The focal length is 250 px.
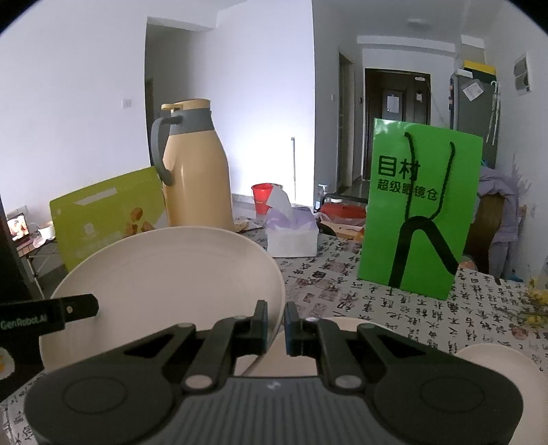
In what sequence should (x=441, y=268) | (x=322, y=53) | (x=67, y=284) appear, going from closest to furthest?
1. (x=67, y=284)
2. (x=441, y=268)
3. (x=322, y=53)

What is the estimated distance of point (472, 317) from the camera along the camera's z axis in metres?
0.319

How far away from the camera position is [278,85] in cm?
243.4

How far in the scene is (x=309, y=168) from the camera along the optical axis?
107.46 inches

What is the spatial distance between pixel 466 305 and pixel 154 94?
4.613 metres

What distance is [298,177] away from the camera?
9.347ft

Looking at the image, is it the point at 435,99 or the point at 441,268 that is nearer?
the point at 441,268

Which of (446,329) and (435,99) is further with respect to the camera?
(435,99)

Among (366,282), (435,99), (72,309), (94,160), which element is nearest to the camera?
(72,309)

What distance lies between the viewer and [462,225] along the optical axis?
313 mm

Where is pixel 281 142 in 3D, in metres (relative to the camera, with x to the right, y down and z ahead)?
(0.080, -1.192, 2.743)

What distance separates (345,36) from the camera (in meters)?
2.711

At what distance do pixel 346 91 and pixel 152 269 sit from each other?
4.091m

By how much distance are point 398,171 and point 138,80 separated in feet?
9.103

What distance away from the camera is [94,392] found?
0.138 ft

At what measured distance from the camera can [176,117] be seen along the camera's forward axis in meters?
0.404

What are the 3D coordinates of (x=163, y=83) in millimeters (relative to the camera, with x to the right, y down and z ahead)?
(-1767, -2601, 3152)

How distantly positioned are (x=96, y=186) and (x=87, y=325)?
0.879ft

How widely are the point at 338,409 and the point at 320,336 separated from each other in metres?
0.039

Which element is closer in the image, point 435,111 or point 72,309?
point 72,309

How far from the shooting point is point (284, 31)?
2.065 m

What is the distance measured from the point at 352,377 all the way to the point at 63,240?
0.413 m

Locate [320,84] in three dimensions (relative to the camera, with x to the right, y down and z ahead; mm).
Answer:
(506, -1801, 2376)
